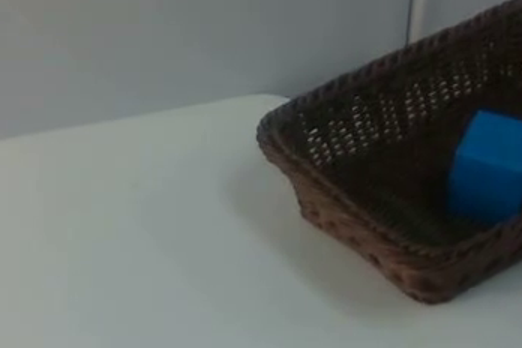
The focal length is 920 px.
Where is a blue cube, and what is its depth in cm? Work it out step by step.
Pixel: (500, 149)
Edges: (477, 219), (511, 118)
Span in pixels = √((511 - 477)² + (219 - 118)²) = 107 px
Physical span ≈ 6.9 cm
Distance from the camera = focal length · physical span / span in pixels = 920 · 6.9 / 107 = 59.3 cm
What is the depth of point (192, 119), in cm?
75.9
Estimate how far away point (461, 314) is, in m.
0.594
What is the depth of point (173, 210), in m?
0.681
